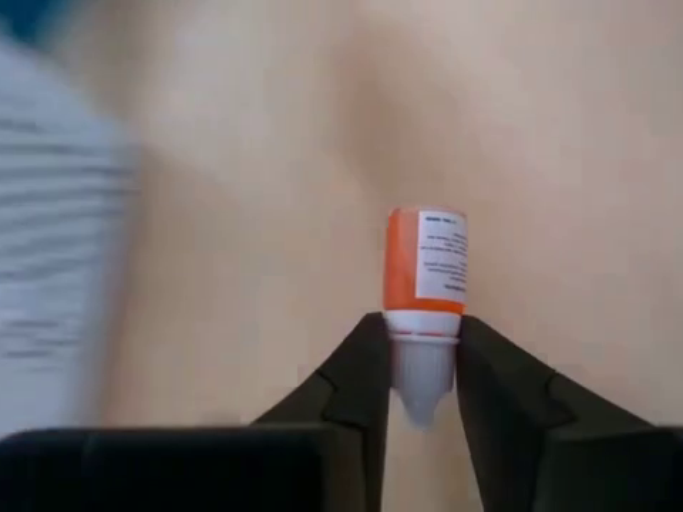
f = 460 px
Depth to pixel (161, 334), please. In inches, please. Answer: Approx. 7.3in
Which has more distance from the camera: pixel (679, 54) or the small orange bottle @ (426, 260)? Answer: Pixel (679, 54)
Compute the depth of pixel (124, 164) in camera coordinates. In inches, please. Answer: Approx. 9.3in
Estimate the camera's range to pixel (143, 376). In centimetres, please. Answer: Approx. 18.4cm
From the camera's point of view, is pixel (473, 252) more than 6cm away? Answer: Yes
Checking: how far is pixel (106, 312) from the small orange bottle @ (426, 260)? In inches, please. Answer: Approx. 6.3in
